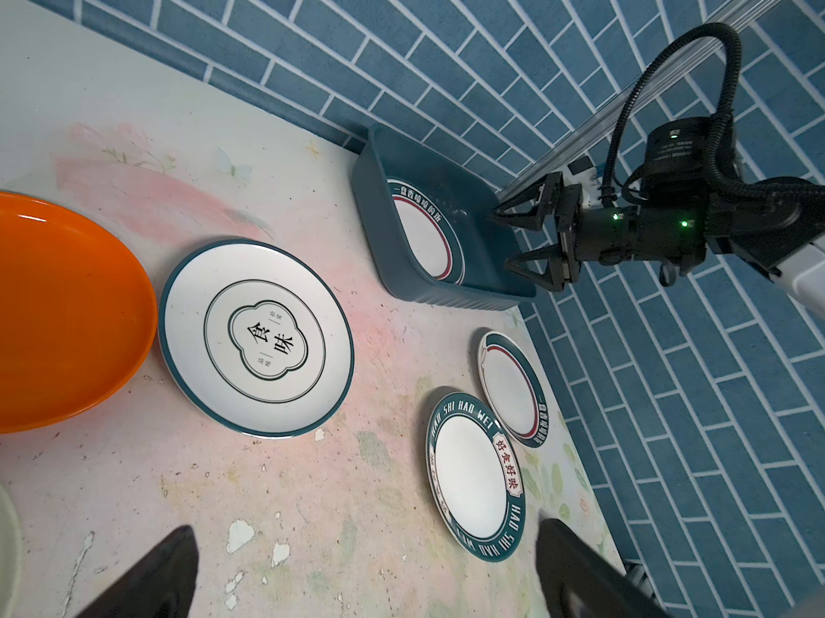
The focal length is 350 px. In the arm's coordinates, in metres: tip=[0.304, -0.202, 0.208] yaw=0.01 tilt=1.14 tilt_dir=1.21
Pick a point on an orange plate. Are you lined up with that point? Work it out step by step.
Orange plate: pixel (6, 310)
Spot straight below the gripper: (174, 556)
Gap right in the picture ~ -0.132 m
Gap up in the picture ~ 0.124 m
Picture right, in the arm's axes = (cos(yaw), sin(yaw)) = (cos(0.01), sin(0.01)) = (1.000, 0.010)
Picture up, in the arm's axes = (-sin(yaw), cos(yaw)) = (-0.010, 1.000)
Move = gap right * picture right + gap up * picture up = -0.132 * (1.000, 0.010) + 0.124 * (-0.010, 1.000) = (-0.133, 0.123) m
New position = tip + move = (0.304, -0.202) + (-0.133, 0.123) = (0.171, -0.079) m
Length of the move = sqrt((-0.133)**2 + 0.123**2) = 0.181 m
Lined up (within 0.02 m)? 0.181 >= 0.02, so no
